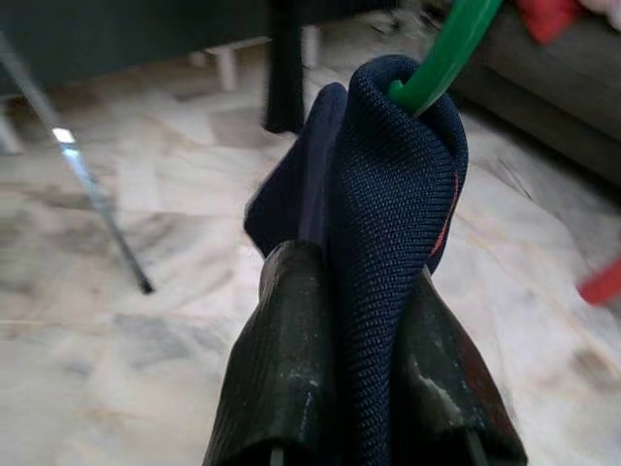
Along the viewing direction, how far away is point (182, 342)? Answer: Approx. 82.1 centimetres
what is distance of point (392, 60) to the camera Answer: Approx. 7.3 centimetres
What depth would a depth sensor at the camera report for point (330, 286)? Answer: Approx. 6.9 centimetres
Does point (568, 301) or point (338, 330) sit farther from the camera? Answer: Point (568, 301)
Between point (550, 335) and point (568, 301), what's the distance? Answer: Approx. 12.0 centimetres
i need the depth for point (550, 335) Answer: Approx. 90.2 centimetres
